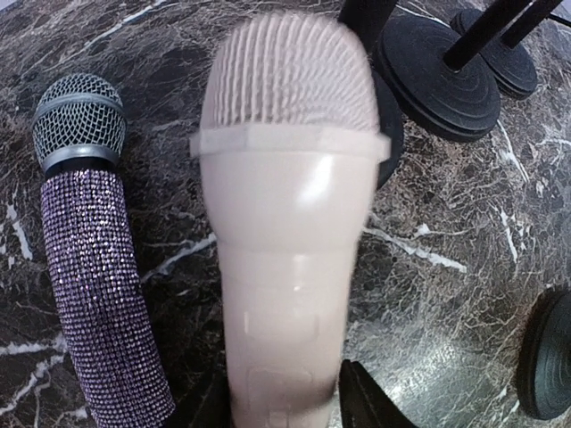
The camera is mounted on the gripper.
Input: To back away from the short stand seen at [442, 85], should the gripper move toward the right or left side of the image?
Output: Left
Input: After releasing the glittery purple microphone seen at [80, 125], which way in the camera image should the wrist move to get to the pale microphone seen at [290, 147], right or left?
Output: Right
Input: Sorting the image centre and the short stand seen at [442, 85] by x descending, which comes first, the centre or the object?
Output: The object
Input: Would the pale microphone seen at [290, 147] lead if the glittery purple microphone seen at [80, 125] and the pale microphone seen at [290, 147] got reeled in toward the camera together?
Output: Yes
